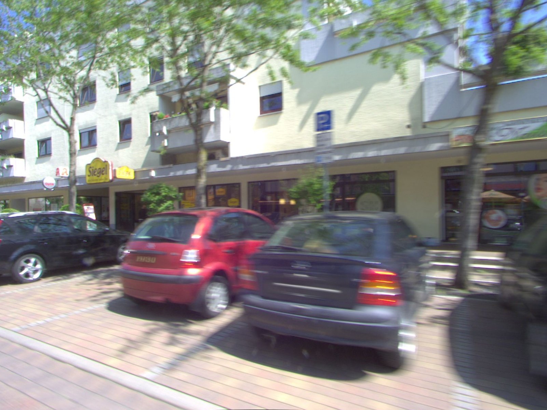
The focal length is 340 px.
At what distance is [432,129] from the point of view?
37.1 feet

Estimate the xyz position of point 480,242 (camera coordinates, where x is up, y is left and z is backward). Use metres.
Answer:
(-1.10, -6.32, -10.58)

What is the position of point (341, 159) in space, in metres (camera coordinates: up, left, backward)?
(1.37, -2.11, -10.61)

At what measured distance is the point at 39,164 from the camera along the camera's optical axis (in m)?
23.5

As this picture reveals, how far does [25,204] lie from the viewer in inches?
1035

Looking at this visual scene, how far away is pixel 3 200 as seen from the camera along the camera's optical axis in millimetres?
28495

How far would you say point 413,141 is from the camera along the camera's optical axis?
9.59 m

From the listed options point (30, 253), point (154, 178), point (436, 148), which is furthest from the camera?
point (154, 178)

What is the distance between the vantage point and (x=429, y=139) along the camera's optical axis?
30.9ft

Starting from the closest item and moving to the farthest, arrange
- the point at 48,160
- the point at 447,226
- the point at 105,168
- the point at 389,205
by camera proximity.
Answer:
the point at 447,226 → the point at 105,168 → the point at 389,205 → the point at 48,160

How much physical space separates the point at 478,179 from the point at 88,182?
17.0 m

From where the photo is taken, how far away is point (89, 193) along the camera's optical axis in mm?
22856

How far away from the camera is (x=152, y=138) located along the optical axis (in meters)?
15.5

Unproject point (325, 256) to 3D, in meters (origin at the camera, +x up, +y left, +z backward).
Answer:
(-0.43, -0.45, -2.96)

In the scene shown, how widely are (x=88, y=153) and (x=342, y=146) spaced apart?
1623cm

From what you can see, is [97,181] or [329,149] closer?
[329,149]

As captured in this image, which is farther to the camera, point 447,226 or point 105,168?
point 105,168

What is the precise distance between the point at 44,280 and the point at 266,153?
9348mm

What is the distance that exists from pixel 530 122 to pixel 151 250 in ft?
29.4

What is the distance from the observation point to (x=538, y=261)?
3.29 metres

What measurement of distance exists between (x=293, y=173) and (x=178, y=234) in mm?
9650

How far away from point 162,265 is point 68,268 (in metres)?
6.14

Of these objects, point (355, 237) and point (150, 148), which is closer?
point (355, 237)
